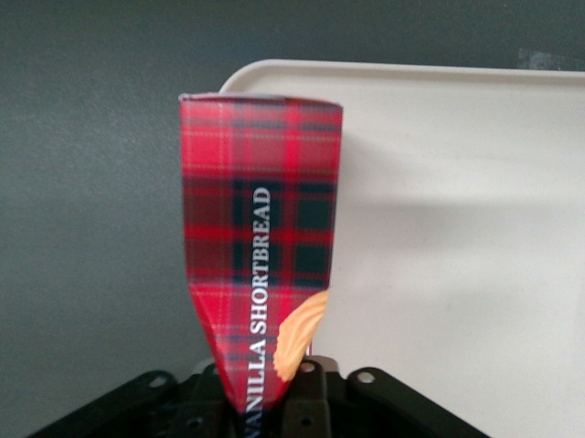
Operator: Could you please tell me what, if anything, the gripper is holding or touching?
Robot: The gripper appears to be holding a box of vanilla shortbread.
Operator: depth from camera for the spot at pixel (x=313, y=318)
Give it in centimeters. Leave out the unit.
Robot: 9
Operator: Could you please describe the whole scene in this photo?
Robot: A black gripper at the bottom of the view has a red tartan box of vanilla shortbread between its jaws. Behind it are a dark grey surface and a large off-white tray or panel with a rounded corner.
Operator: The box at (x=260, y=220) is how far from the camera in centimeters? Leave out the unit.
Robot: 8
Operator: The spot at pixel (x=209, y=99) is how far from the camera in centimeters? Leave out the unit.
Robot: 8
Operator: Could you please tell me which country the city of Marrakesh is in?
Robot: Marrakesh is in Morocco.
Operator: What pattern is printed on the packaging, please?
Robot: A red and dark tartan plaid
